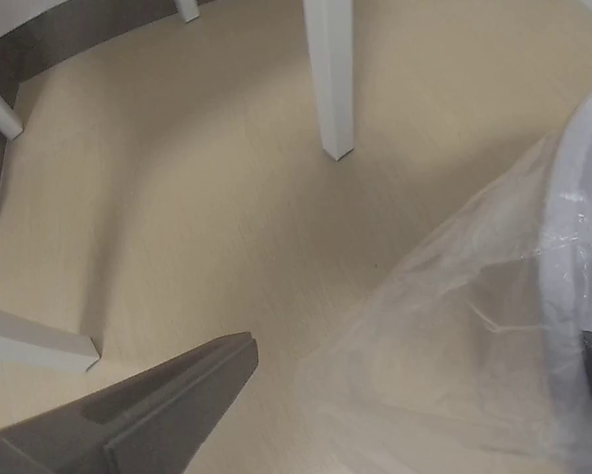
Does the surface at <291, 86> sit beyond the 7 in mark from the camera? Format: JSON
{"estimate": true}
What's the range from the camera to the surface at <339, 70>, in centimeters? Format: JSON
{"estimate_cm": 25.5}
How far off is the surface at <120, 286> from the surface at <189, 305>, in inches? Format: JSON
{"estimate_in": 3.1}
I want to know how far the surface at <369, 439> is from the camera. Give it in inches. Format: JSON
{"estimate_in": 10.4}
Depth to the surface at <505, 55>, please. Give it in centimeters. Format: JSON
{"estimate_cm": 39.4}
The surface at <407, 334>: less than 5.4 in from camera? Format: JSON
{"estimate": false}
